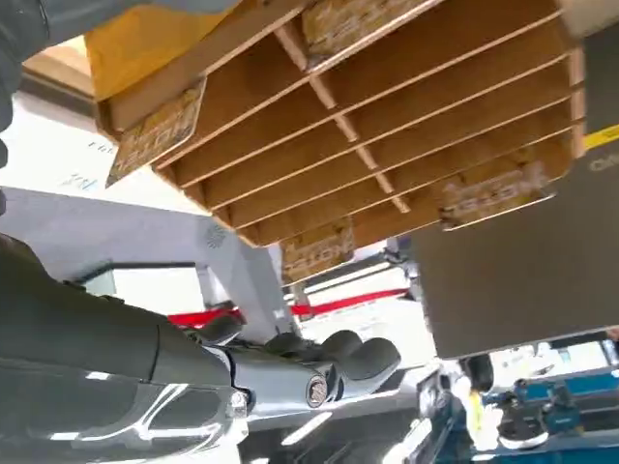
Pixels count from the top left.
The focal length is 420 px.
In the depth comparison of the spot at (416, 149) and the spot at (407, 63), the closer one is the spot at (407, 63).
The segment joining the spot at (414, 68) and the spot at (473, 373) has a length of 203.2 centimeters.
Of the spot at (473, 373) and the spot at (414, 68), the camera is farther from the spot at (473, 373).
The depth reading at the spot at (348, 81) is 20.8 centimeters.
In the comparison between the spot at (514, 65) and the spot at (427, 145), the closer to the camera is the spot at (514, 65).
